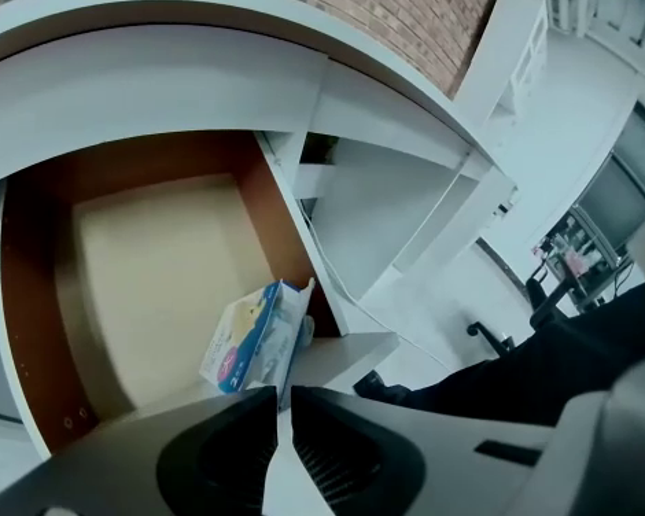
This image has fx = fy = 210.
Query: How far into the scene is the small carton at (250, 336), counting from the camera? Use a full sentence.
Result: The small carton at (250, 336) sits 14.0 cm from the camera.
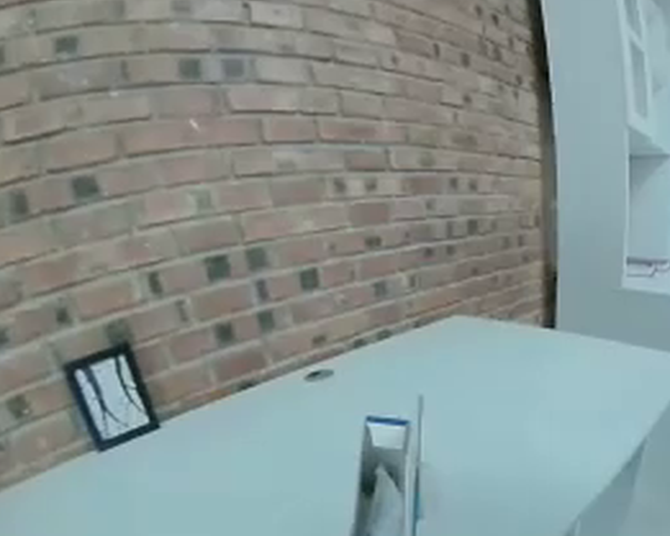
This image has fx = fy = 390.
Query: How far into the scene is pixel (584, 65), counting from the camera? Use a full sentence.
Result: Pixel (584, 65) sits 113.4 cm from the camera.
